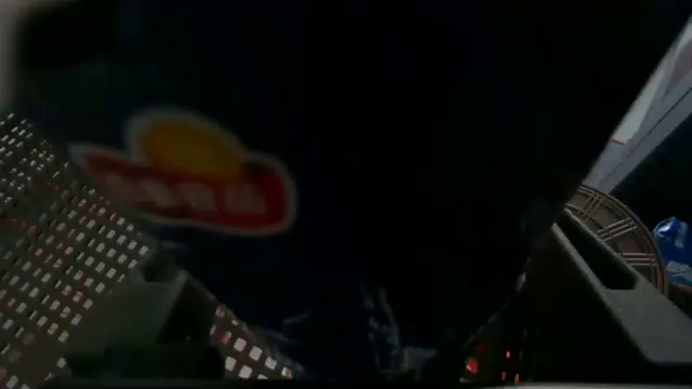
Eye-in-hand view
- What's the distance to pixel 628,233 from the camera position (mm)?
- Around 136 millimeters.
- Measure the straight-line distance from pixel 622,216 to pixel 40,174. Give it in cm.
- About 39.5 centimeters, straight-line.
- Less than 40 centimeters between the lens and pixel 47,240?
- Yes.
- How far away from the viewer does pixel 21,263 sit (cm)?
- The depth is 25.2 centimeters.
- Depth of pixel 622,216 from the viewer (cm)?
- 14.0 centimeters, roughly.
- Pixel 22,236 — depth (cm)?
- Roughly 26.2 centimeters from the viewpoint.
